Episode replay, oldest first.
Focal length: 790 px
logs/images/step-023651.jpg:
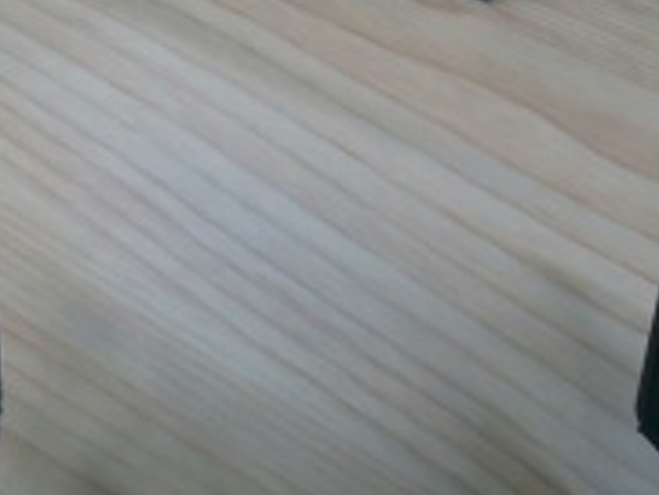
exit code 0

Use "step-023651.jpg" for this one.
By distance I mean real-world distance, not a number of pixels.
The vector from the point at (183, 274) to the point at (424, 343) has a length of 40 mm.
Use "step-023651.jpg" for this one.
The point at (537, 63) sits 157 mm from the camera.
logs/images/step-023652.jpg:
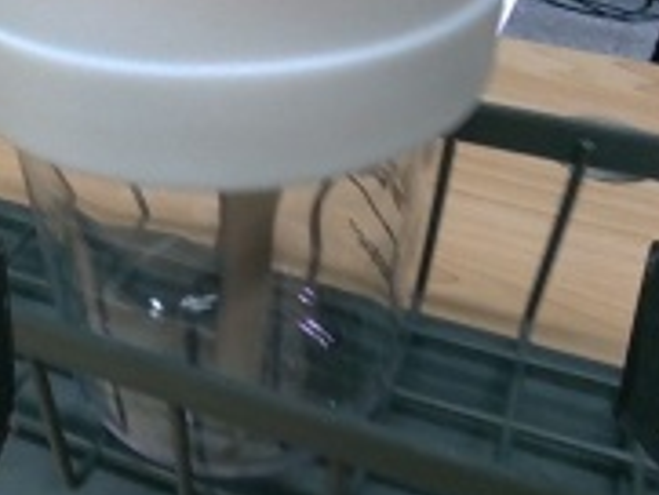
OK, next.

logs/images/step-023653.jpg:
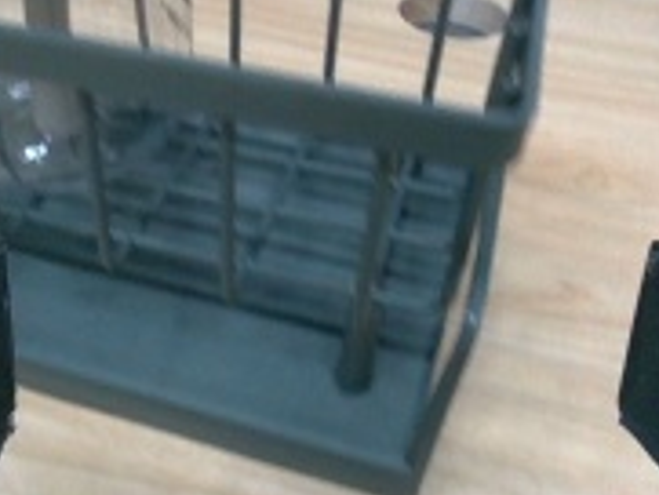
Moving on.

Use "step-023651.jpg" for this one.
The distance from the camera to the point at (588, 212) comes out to 140 mm.
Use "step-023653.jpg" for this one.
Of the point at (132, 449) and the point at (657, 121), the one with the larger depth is the point at (657, 121).
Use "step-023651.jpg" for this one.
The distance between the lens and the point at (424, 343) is 126 mm.
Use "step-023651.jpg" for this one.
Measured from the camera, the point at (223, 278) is 129 mm away.
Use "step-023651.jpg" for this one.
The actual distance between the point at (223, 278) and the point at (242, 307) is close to 6 mm.
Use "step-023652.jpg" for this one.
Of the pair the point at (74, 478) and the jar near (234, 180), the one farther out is the point at (74, 478).
